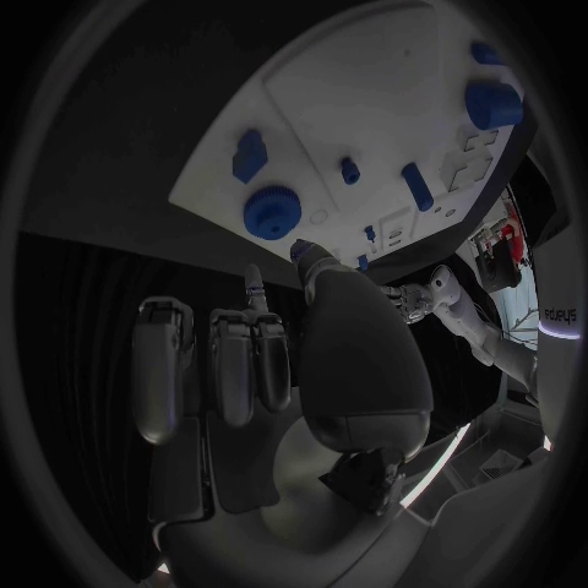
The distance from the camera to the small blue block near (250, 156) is 86 mm.
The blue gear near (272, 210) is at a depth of 153 mm.
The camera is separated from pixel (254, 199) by 146 mm.
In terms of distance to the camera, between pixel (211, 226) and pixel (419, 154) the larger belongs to pixel (211, 226).
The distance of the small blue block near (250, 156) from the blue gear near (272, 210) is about 67 mm.
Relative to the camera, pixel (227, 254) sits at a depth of 236 mm.
